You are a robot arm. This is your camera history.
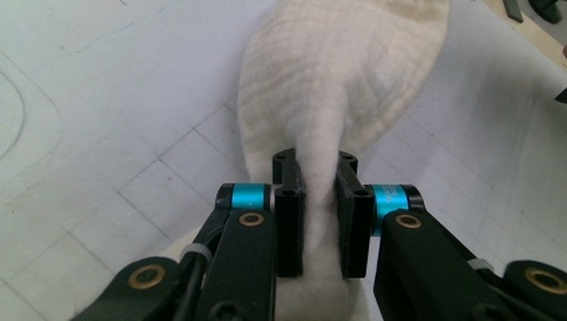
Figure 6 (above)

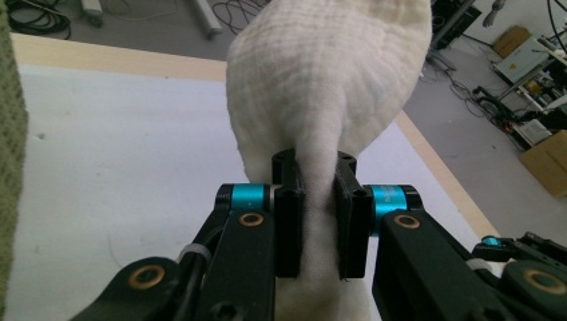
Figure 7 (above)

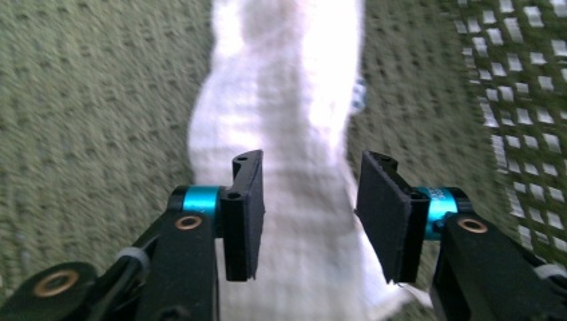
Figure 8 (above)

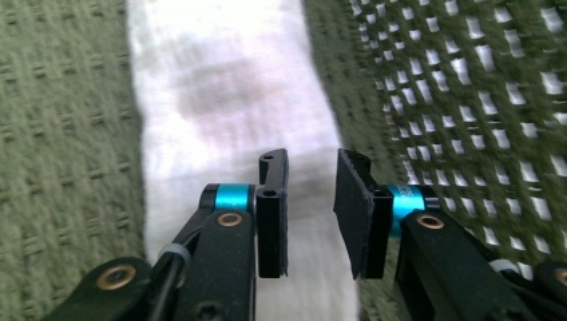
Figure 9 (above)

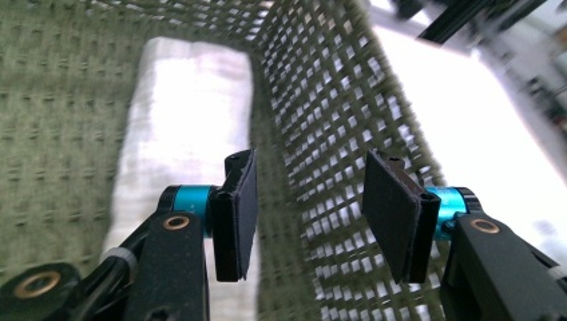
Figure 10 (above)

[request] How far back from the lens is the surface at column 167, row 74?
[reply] Measured from the camera, the surface at column 167, row 74 is 19.4 cm away.
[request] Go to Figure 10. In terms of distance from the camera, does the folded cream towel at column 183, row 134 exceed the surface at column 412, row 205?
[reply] yes
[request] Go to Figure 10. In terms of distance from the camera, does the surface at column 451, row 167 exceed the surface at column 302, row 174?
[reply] yes
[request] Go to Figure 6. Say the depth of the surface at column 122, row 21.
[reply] The z-distance from the camera to the surface at column 122, row 21 is 13.7 cm.
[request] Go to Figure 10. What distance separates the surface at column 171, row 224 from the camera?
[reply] The camera sees the surface at column 171, row 224 at a depth of 6.8 cm.
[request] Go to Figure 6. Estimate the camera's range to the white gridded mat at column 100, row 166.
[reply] The camera is separated from the white gridded mat at column 100, row 166 by 10.9 cm.
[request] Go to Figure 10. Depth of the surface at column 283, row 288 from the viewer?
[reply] Along the camera's viewing axis, the surface at column 283, row 288 is 18.5 cm out.
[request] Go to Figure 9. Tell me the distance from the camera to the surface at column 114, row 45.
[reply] The camera sees the surface at column 114, row 45 at a depth of 12.8 cm.
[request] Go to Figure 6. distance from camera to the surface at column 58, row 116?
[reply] The distance between the lens and the surface at column 58, row 116 is 11.1 cm.
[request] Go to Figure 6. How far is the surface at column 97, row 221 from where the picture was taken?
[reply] Judging by eye, the surface at column 97, row 221 is 10.2 cm from the camera.
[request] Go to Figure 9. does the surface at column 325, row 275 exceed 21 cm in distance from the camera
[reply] no
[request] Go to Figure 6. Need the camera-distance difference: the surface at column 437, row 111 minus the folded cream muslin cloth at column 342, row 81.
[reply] The distance from the camera to the surface at column 437, row 111 minus the distance to the folded cream muslin cloth at column 342, row 81 comes out to 9.3 cm.
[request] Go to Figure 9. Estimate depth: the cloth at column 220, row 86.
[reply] The camera sees the cloth at column 220, row 86 at a depth of 13.6 cm.
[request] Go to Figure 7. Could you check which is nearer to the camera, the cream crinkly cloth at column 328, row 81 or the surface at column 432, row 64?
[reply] Between the surface at column 432, row 64 and the cream crinkly cloth at column 328, row 81, the nearer to the camera turns out to be the cream crinkly cloth at column 328, row 81.
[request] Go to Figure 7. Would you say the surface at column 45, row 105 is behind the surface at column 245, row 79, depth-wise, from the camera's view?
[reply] yes
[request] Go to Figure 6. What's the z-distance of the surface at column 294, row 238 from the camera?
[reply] The depth of the surface at column 294, row 238 is 7.6 cm.
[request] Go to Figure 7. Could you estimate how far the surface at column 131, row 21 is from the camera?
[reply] The surface at column 131, row 21 has a depth from the camera of 138.8 cm.
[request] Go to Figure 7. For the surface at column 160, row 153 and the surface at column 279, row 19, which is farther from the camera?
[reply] Comparing how far the surface at column 160, row 153 and the surface at column 279, row 19 are from the camera, the farther is the surface at column 160, row 153.
